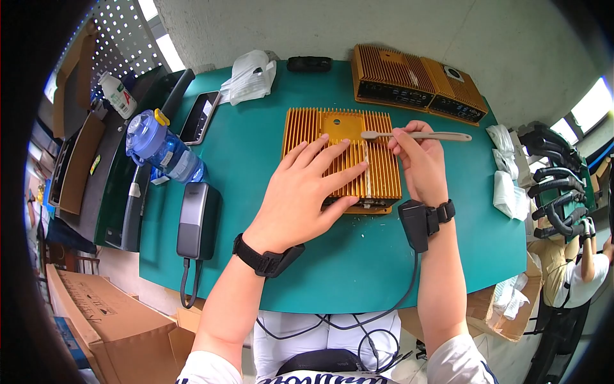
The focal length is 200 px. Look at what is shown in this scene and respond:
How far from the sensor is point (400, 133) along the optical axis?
256 millimetres

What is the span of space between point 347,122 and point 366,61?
199 millimetres

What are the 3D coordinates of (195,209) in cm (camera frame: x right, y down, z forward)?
(-21.3, 1.6, 27.1)

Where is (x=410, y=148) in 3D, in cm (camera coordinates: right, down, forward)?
(11.4, -6.9, 24.4)

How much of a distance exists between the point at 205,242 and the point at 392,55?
0.582 metres

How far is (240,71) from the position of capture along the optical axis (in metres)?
0.366

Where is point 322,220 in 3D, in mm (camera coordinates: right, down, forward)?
(-5, 26, 244)

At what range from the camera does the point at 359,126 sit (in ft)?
1.011

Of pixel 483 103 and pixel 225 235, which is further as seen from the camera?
pixel 483 103

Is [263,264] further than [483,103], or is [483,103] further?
[483,103]

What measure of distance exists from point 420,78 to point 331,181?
1.140 ft

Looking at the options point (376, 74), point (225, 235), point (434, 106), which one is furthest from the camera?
point (434, 106)

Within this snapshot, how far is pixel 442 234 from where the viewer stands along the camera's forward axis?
0.239 metres

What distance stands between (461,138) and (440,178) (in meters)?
0.077

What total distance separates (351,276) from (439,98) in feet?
1.430

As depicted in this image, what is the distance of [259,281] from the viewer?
0.758 ft

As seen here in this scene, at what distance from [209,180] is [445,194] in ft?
1.344

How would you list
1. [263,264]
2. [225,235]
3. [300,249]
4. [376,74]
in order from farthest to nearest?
[376,74] > [225,235] > [300,249] > [263,264]

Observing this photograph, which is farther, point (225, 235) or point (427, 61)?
point (427, 61)

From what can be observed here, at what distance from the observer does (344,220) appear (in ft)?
1.076

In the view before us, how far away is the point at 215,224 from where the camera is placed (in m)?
0.314

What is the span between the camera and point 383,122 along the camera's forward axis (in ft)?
1.006

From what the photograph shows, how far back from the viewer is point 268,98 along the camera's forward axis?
0.392 metres
